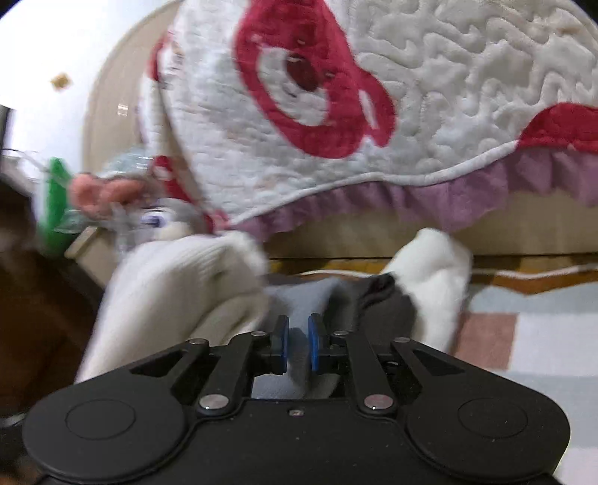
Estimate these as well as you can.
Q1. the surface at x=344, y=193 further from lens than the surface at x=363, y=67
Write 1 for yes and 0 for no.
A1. 1

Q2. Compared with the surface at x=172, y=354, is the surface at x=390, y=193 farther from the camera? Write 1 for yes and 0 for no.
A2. 1

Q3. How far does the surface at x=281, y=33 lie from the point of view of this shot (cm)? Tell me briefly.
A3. Maybe 23.1 cm.

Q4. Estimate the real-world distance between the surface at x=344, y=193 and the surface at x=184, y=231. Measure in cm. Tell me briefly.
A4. 31.5 cm or so.

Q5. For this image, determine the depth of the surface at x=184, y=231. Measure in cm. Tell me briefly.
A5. Approximately 50.2 cm.

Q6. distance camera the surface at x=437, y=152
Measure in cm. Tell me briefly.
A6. I'd say 20.5 cm.

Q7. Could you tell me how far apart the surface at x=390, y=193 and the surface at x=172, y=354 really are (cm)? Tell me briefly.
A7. Best guess: 28.1 cm.

